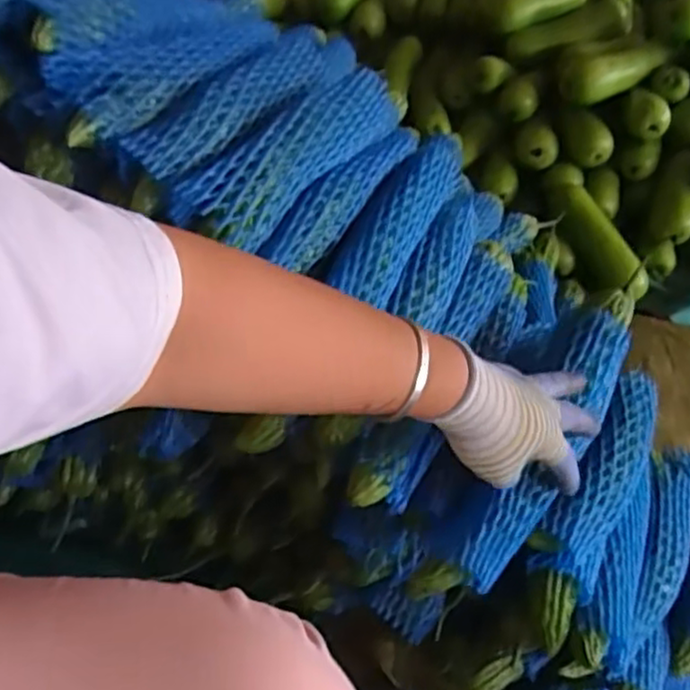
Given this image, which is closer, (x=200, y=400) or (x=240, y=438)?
(x=200, y=400)

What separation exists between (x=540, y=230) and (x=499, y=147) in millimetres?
196

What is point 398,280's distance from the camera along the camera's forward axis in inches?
20.97

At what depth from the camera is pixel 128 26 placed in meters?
0.529

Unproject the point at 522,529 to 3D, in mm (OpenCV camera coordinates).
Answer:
(133, 139, 533)

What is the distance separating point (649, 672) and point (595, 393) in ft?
0.871

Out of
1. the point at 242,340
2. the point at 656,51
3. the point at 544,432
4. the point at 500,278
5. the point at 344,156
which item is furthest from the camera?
the point at 656,51

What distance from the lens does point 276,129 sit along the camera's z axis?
50.5cm

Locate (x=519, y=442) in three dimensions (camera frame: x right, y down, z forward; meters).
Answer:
(0.109, 0.061, 0.445)

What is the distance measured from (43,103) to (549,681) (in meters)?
0.665

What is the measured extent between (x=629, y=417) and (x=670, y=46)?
734 millimetres

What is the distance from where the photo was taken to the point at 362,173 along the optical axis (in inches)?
21.72

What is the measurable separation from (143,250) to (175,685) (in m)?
0.184

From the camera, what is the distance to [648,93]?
108.7 cm

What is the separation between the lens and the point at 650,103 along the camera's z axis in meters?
1.063

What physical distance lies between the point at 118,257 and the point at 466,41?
114.9 centimetres

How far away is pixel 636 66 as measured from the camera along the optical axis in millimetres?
1100

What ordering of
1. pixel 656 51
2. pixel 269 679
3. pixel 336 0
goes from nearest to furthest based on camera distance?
pixel 269 679 < pixel 656 51 < pixel 336 0

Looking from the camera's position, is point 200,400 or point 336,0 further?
point 336,0

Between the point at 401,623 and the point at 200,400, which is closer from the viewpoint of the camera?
the point at 200,400

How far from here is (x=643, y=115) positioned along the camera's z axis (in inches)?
41.96

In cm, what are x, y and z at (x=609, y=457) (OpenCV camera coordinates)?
(22.2, 9.5, 59.9)

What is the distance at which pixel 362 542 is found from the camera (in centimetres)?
59.0
